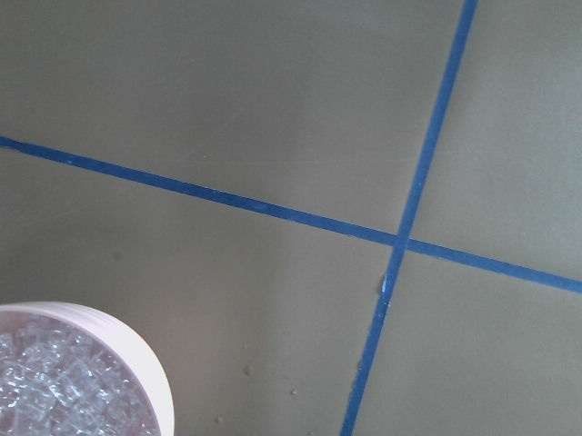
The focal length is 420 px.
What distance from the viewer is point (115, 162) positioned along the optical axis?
360mm

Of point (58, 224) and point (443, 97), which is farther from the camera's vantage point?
point (58, 224)

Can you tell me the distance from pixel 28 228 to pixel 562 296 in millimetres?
461

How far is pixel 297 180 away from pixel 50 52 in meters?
0.24

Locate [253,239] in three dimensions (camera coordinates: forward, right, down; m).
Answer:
(0.359, -0.033, 0.019)

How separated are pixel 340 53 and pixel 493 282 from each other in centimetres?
22.8

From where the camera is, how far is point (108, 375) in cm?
32.7

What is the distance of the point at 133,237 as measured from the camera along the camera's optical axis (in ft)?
1.20

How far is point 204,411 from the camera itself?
0.37m

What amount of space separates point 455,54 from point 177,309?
1.032 ft

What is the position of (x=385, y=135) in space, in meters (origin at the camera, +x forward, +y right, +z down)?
(0.346, 0.077, -0.067)

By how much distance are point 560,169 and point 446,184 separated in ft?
0.30

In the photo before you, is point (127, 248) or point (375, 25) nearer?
point (375, 25)

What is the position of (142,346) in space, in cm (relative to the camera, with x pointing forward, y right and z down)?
(30.9, -11.0, 9.6)

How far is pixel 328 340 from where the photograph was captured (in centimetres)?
36.3

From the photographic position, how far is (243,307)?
1.196ft

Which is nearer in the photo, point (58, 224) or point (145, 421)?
point (145, 421)

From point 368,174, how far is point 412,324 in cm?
13.3

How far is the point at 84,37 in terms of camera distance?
353 mm

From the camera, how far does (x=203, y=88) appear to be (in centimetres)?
35.1

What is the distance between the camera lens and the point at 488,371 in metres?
0.36
